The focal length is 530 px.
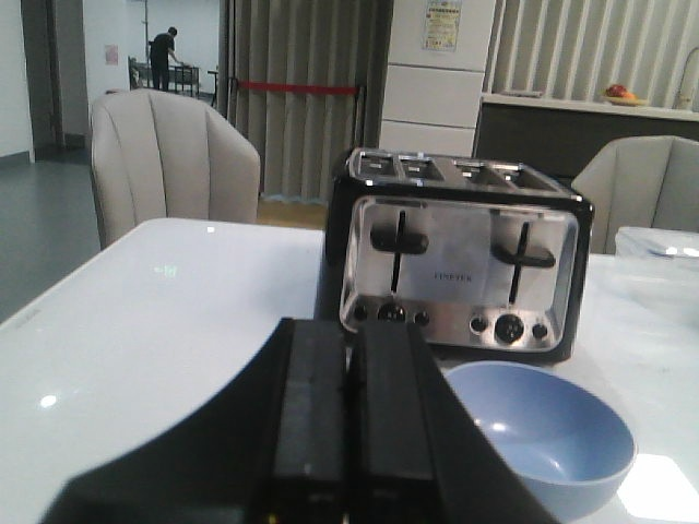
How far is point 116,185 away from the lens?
4.528 feet

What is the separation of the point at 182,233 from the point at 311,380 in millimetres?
815

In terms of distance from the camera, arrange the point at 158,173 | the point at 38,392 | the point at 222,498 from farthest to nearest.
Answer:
the point at 158,173
the point at 38,392
the point at 222,498

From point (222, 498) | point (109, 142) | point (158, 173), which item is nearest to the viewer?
point (222, 498)

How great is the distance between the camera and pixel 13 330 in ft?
1.742

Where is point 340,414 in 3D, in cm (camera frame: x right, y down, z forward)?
(-0.2, 2.8, 8.4)

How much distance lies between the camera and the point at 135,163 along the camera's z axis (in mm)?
1455

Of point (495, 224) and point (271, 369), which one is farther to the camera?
point (495, 224)

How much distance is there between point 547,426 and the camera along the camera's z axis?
1.380ft

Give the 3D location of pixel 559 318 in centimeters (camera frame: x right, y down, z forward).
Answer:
(20.2, 7.8, 52.0)

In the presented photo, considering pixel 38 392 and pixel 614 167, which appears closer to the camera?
pixel 38 392

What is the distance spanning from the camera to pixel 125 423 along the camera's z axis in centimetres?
41.2

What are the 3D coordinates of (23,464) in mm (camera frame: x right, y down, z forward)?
(-220, 153, 363)

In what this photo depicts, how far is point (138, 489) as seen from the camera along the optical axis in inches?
2.38

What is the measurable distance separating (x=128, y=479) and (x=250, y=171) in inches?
62.84

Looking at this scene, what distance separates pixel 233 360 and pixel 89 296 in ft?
0.731

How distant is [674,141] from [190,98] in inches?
57.17

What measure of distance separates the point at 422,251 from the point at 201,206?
1.261 metres

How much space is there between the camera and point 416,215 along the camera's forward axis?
1.634 feet

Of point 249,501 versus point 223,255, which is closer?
point 249,501

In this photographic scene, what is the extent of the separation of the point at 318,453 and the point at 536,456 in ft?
1.270

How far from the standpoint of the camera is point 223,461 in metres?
0.067

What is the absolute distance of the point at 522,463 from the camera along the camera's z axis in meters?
0.401
